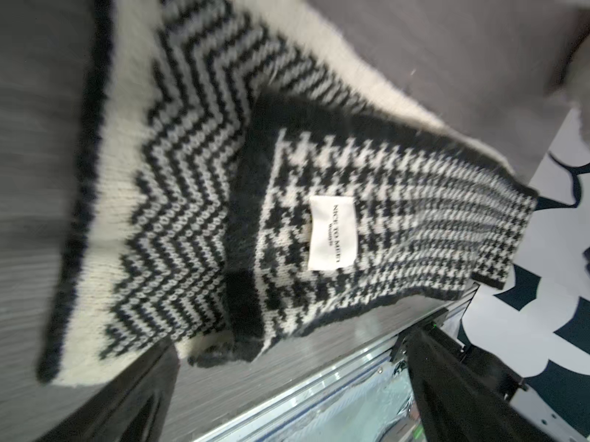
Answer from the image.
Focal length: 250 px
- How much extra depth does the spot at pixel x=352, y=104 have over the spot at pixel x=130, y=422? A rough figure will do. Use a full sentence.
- From the viewpoint, the spot at pixel x=352, y=104 is farther than the spot at pixel x=130, y=422 by approximately 0.08 m.
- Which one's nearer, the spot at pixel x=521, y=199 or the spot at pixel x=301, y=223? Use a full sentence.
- Of the spot at pixel x=521, y=199 and the spot at pixel x=301, y=223, the one in front from the camera's view is the spot at pixel x=301, y=223.
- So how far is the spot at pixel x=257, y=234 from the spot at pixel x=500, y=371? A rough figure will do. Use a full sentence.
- From the spot at pixel x=257, y=234 to the spot at pixel x=500, y=371 it is 0.48 m.
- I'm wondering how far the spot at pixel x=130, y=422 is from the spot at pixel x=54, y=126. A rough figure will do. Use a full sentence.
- Measured in 3D, the distance from the spot at pixel x=54, y=126 to the spot at pixel x=130, y=422 is 0.10 m.
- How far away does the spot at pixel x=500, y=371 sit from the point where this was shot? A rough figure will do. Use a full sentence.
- Measured from the camera, the spot at pixel x=500, y=371 is 0.40 m away.
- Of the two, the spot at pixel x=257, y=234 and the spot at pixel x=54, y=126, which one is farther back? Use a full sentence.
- Seen from the camera, of the spot at pixel x=257, y=234 and the spot at pixel x=54, y=126 the further one is the spot at pixel x=257, y=234.
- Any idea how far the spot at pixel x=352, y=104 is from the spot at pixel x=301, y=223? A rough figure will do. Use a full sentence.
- Going straight from the spot at pixel x=352, y=104 to the spot at pixel x=301, y=223 covers 0.08 m.
